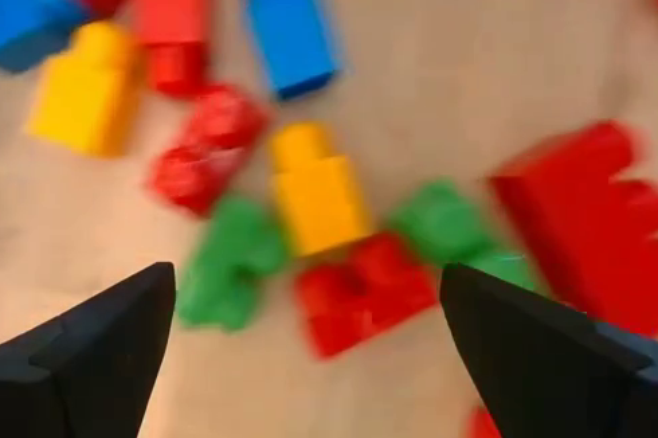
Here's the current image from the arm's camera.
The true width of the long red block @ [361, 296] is 3.5 centimeters.
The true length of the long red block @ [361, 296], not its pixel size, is 5.7 centimeters.
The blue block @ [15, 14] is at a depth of 18.9 centimeters.
